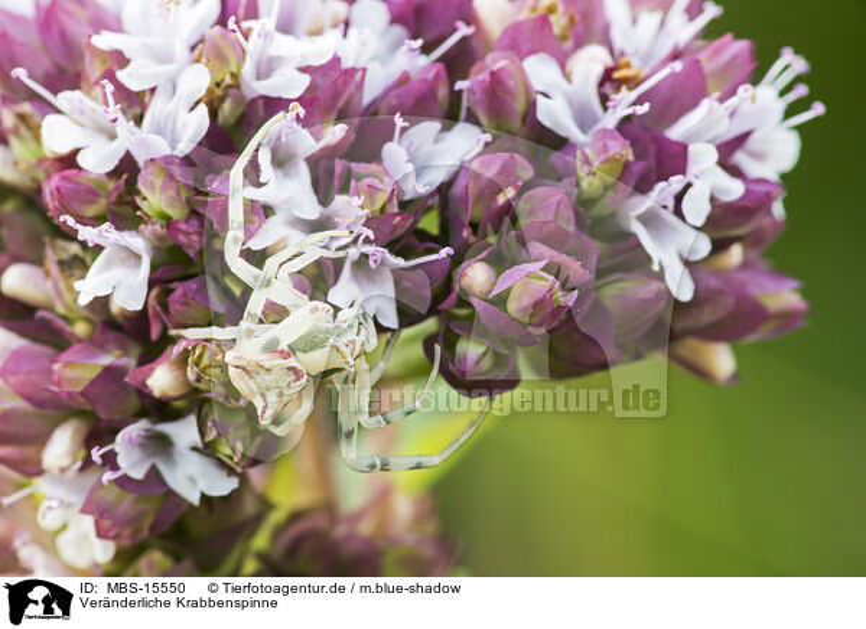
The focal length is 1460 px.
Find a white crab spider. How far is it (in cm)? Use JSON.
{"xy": [311, 341], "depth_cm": 7.3}
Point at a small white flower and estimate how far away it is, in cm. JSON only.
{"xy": [583, 94], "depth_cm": 7.4}
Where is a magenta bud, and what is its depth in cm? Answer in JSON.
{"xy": [500, 91], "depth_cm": 7.3}
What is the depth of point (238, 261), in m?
0.071
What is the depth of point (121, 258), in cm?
7.2
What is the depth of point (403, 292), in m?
0.072
